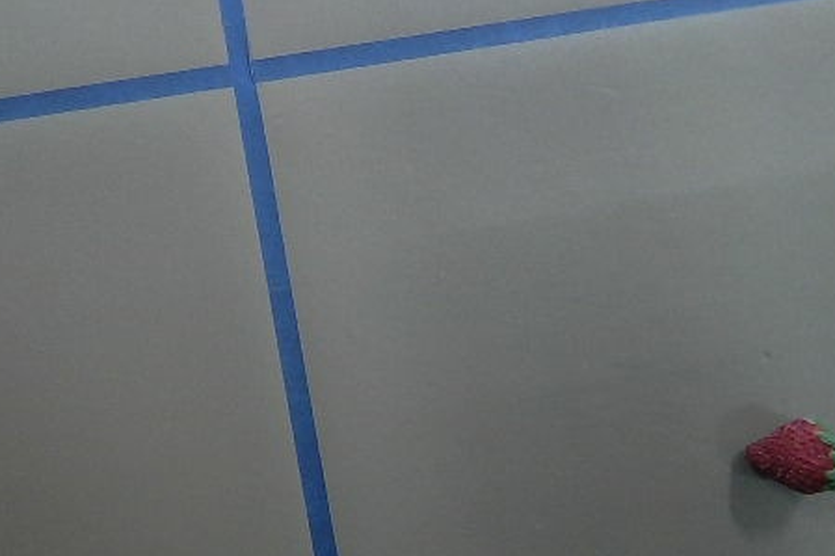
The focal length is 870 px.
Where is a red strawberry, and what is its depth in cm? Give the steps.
Location: (800, 456)
Opposite edges: (785, 485), (814, 422)
Size in pixels = √((814 − 785)² + (485 − 422)²) = 69 px
Physical size ≈ 2.8 cm
Depth = focal length × physical size / size in pixels = 870 × 2.8 / 69 = 35.3 cm
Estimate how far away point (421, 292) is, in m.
0.372
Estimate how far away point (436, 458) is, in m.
0.371
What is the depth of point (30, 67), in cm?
36.4
